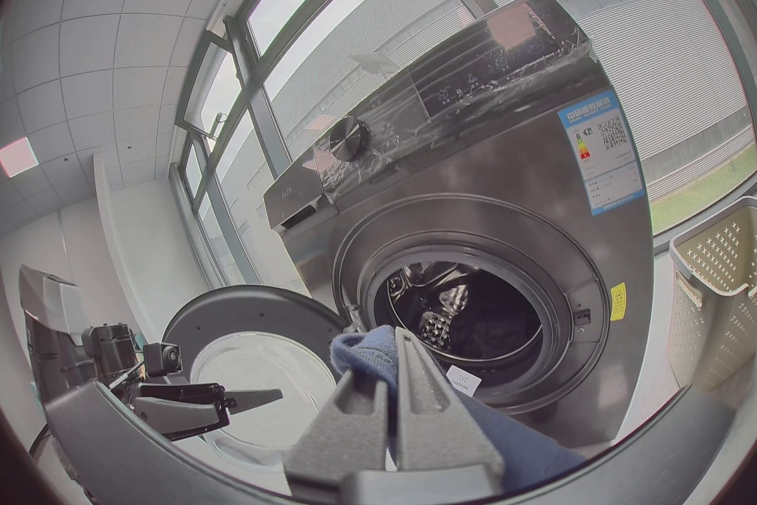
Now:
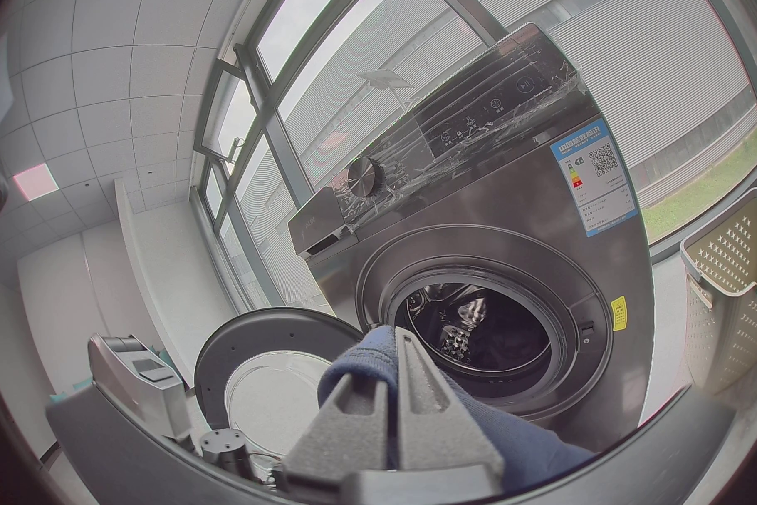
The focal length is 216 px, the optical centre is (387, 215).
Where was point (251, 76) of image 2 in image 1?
[238, 49]
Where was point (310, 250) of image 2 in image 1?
[285, 224]
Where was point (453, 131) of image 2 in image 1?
[453, 89]
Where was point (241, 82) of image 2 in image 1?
[229, 55]
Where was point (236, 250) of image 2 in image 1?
[215, 232]
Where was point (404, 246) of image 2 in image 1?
[389, 219]
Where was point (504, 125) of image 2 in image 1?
[509, 84]
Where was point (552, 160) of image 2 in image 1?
[560, 127]
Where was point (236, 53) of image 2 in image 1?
[226, 25]
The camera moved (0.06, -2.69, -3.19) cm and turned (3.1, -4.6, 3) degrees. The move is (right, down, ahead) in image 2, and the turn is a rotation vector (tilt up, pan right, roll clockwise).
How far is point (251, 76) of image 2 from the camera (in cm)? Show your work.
In image 1: (238, 49)
Lens distortion: too large to triangulate
Depth ≈ 152.6 cm
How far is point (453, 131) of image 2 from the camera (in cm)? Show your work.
In image 1: (453, 89)
Lens distortion: too large to triangulate
Depth ≈ 23.2 cm
